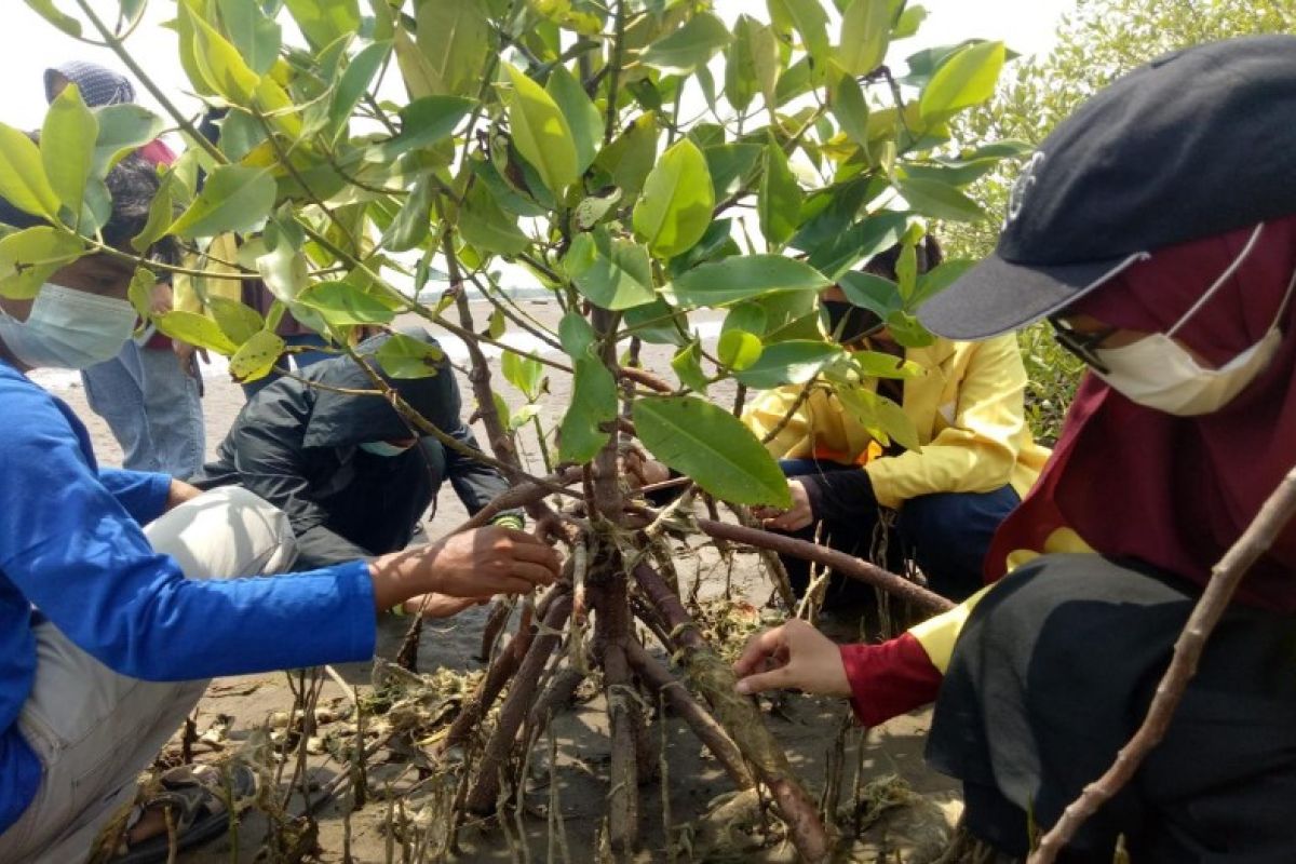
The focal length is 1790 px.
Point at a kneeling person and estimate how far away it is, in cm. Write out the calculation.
Position in the image: (351, 456)
Edge pixels: (216, 454), (501, 476)
Apparent size = sqrt((501 - 216)^2 + (476 - 454)^2) = 286 px
True size: about 70.5 cm
Depth = focal length * true size / apparent size = 1790 * 70.5 / 286 = 441.2 cm
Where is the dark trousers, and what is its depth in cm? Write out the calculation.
Position in the image: (912, 537)
Edge pixels: (797, 534), (991, 537)
Apparent size = sqrt((991 - 797)^2 + (537 - 534)^2) = 194 px
True size: about 42.9 cm
Depth = focal length * true size / apparent size = 1790 * 42.9 / 194 = 395.8 cm
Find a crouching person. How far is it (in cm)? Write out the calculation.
Position in the image: (899, 476)
Edge pixels: (831, 606), (937, 244)
Apparent size = sqrt((937 - 831)^2 + (606 - 244)^2) = 377 px
True size: about 82.9 cm
Depth = focal length * true size / apparent size = 1790 * 82.9 / 377 = 393.6 cm
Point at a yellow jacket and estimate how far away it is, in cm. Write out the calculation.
Position in the image: (940, 417)
Edge pixels: (758, 435), (1025, 417)
Apparent size = sqrt((1025 - 758)^2 + (435 - 417)^2) = 268 px
True size: about 58.4 cm
Depth = focal length * true size / apparent size = 1790 * 58.4 / 268 = 390.1 cm
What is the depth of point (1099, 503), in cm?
305.1
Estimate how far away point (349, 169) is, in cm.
282.1
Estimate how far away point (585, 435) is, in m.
2.79
